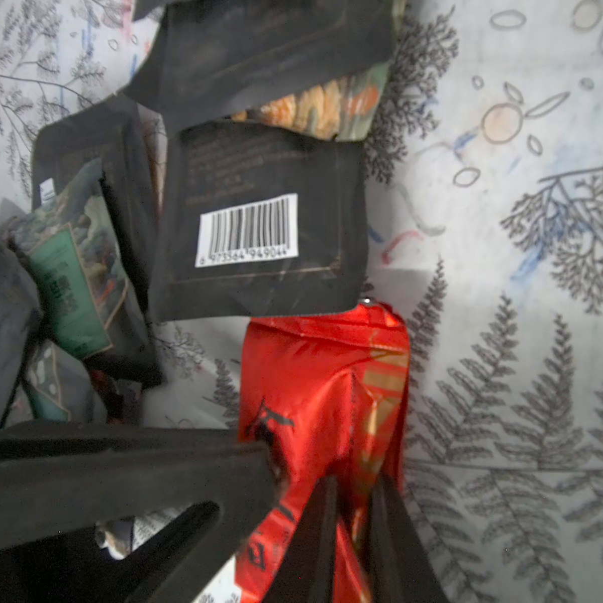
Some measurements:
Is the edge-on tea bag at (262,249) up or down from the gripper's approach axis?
up
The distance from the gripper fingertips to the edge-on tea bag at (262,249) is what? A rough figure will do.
3 in
